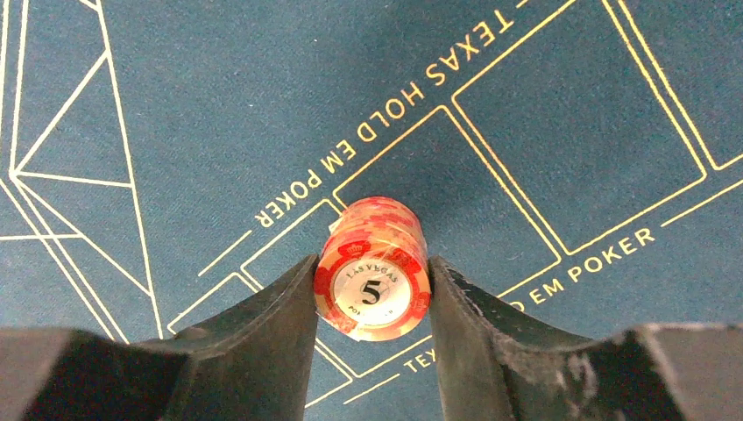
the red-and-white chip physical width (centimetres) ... 3.7
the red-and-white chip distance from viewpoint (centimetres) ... 12.5
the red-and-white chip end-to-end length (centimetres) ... 5.7
